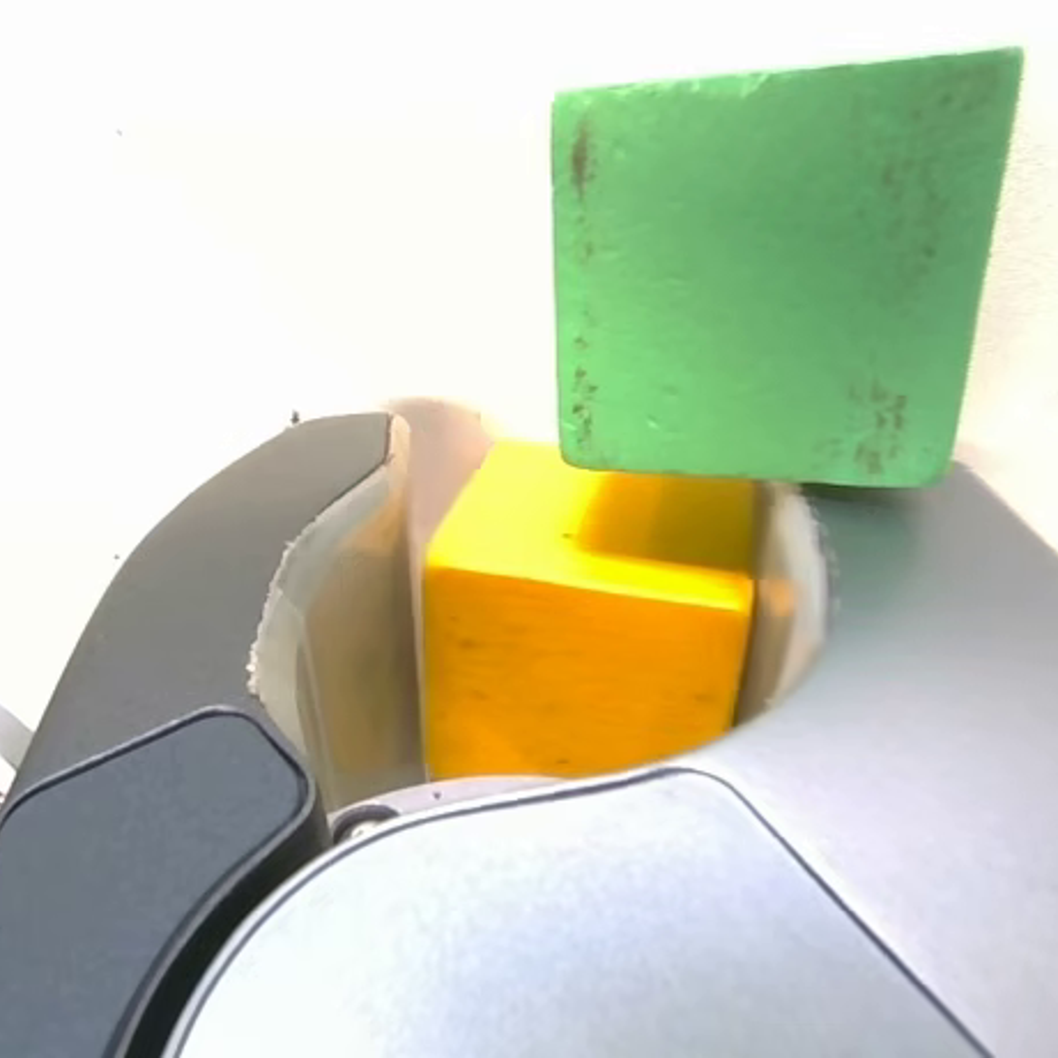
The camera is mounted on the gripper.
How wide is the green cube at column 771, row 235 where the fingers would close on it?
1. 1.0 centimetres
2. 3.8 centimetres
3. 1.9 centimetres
2. 3.8 centimetres

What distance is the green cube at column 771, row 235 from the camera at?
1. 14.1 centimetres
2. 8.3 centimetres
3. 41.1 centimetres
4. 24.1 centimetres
2. 8.3 centimetres

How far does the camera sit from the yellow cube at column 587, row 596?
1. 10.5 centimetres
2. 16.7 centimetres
1. 10.5 centimetres

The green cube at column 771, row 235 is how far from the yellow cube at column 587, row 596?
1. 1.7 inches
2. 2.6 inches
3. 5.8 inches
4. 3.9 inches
1. 1.7 inches

